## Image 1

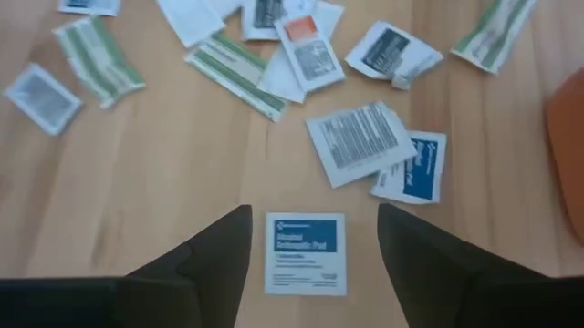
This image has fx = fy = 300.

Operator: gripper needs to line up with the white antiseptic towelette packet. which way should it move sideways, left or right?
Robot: right
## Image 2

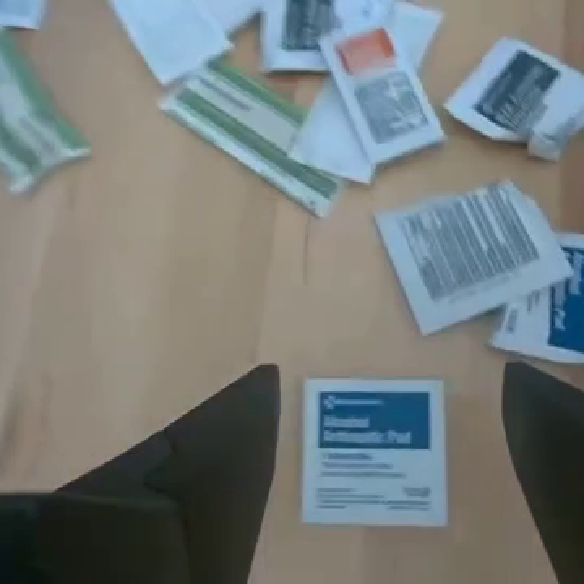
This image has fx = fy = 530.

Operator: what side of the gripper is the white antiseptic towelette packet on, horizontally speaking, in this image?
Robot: right
